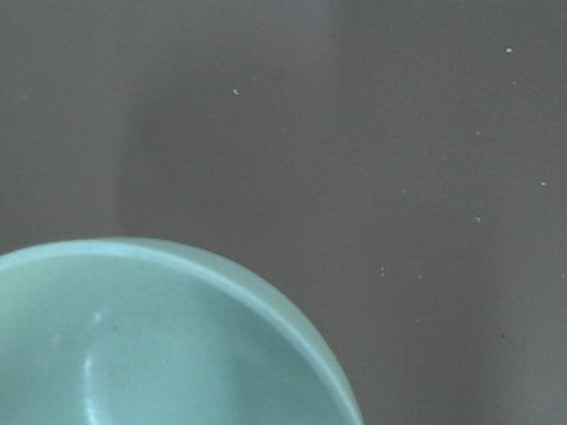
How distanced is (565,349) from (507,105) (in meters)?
0.117

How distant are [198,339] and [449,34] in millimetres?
182

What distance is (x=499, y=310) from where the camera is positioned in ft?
0.938

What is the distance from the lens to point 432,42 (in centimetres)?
28.6

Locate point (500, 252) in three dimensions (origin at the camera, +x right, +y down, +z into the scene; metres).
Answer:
(0.103, 0.019, 0.284)

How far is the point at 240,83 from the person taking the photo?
0.311 meters

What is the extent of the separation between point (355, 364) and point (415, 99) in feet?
0.441

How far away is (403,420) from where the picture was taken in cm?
30.1

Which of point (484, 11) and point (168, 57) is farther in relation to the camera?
point (168, 57)

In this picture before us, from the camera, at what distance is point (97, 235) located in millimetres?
337

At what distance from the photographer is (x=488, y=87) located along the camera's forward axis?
28.0 cm

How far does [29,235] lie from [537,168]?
27.0 centimetres

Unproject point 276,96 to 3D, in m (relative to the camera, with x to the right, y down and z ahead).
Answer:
(-0.004, -0.059, 0.307)

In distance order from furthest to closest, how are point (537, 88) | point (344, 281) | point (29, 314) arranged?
point (344, 281) > point (537, 88) > point (29, 314)

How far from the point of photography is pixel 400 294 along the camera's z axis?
0.297 meters

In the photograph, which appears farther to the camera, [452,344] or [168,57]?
[168,57]

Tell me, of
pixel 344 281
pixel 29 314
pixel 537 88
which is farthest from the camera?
pixel 344 281

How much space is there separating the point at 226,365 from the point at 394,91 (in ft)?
0.504

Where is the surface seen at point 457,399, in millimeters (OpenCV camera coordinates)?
(84, 90, 294)

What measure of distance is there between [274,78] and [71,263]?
147 millimetres

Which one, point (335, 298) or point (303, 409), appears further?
point (335, 298)

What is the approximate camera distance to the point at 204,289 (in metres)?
0.216

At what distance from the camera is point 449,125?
0.286m
